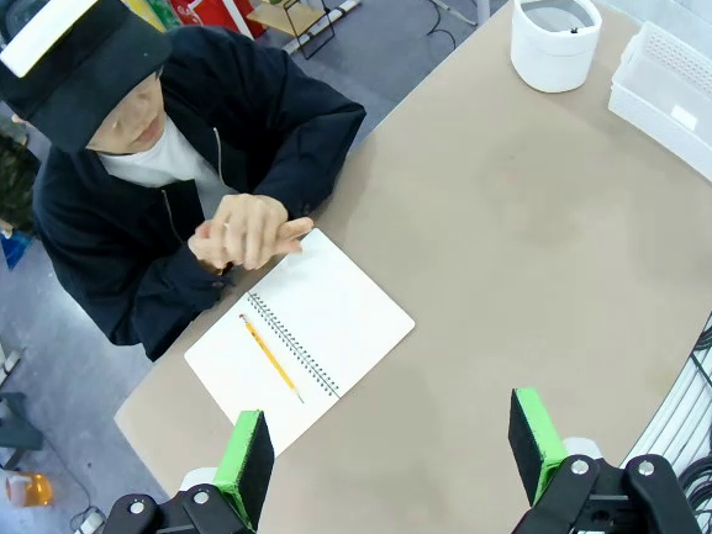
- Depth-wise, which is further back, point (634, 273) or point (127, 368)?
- Point (127, 368).
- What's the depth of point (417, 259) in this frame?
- Roughly 618 mm.
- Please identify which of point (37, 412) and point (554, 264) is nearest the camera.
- Point (554, 264).
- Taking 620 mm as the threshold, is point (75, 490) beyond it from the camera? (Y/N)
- Y.
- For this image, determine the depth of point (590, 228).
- Roughly 582 mm.
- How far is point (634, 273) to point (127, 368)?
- Roughly 1715 mm.
